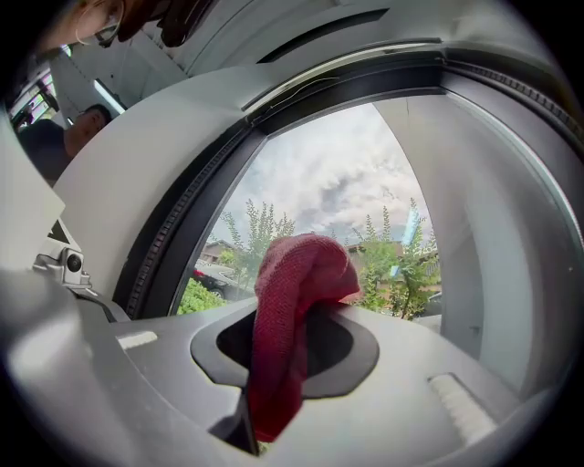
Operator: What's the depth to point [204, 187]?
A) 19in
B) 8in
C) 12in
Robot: C
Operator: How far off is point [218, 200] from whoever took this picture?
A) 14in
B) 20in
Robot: A
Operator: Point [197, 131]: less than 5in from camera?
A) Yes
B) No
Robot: B
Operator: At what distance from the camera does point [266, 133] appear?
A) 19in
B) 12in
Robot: A
